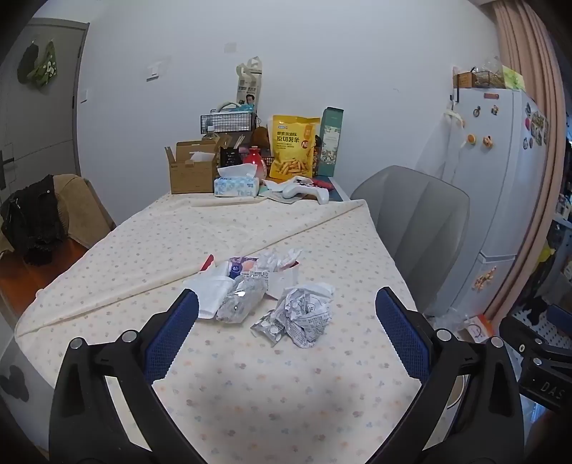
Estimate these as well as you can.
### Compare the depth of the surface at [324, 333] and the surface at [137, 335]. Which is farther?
the surface at [324, 333]

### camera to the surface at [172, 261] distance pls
38.0 cm

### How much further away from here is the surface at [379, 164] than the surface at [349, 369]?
89.8 cm

